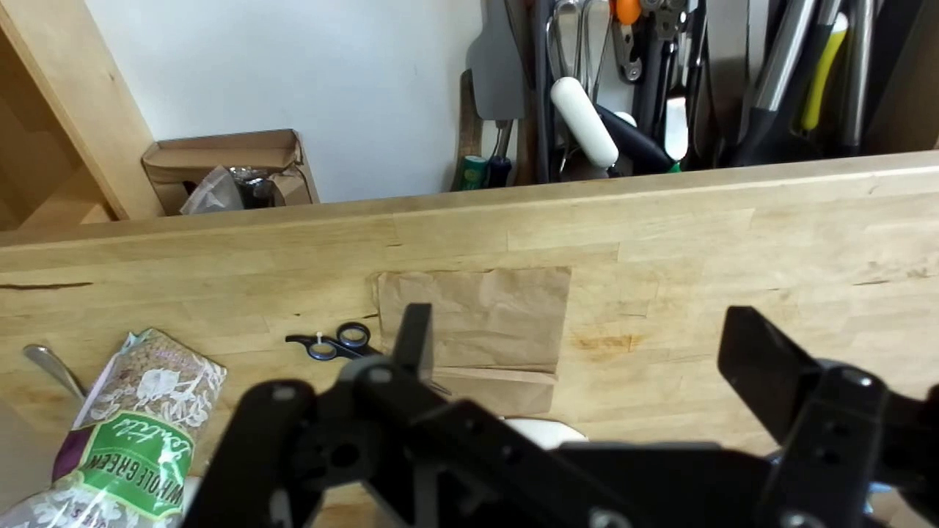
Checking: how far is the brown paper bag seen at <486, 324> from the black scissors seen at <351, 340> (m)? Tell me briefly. roughly 0.125 meters
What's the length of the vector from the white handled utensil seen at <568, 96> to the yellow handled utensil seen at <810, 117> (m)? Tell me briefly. Somewhere around 0.262 meters.
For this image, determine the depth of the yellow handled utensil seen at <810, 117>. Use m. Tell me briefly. Maybe 0.553 meters.
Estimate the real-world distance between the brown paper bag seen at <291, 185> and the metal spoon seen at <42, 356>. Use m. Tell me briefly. ~0.270 meters
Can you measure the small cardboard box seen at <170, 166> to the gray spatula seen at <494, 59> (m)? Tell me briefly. Just about 0.336 meters.
